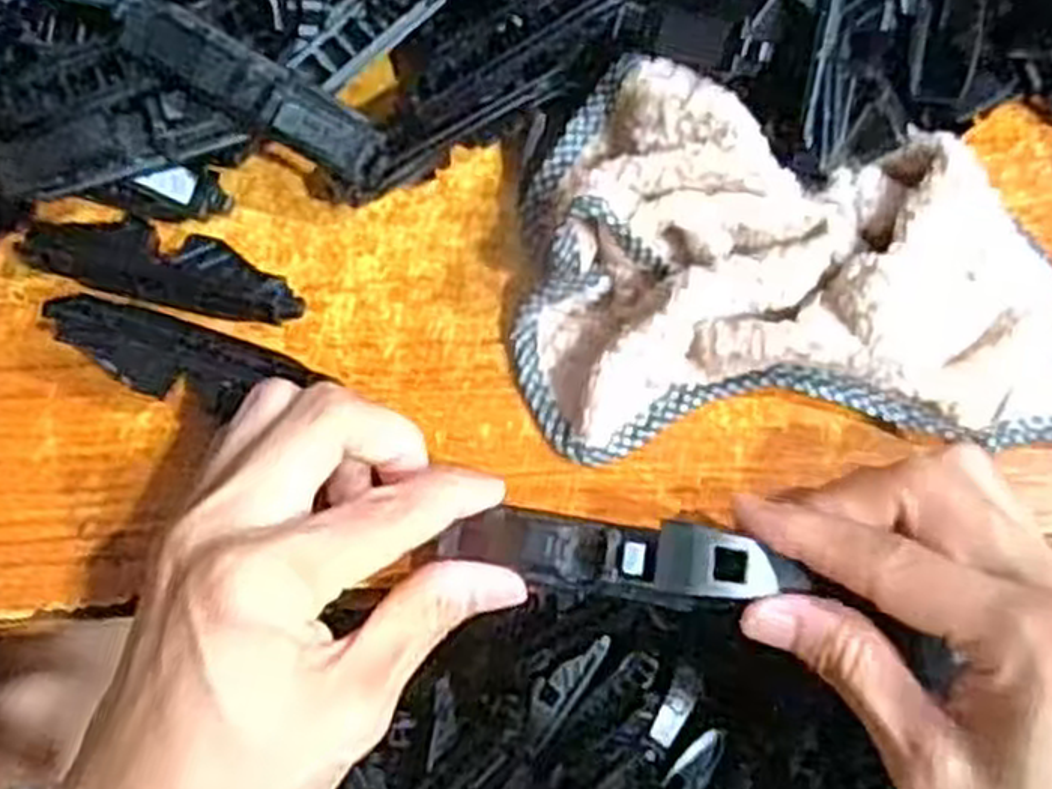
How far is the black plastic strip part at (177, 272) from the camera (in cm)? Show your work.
Edge pixels: (18, 240), (305, 306)
Real span ≈ 8.6 cm
Apparent span = √((305 − 18)² + (306 − 240)²) = 294 px
Focal length ≈ 1120 px
Depth = focal length × real span / apparent span = 1120 × 8.6 / 294 = 32.8 cm
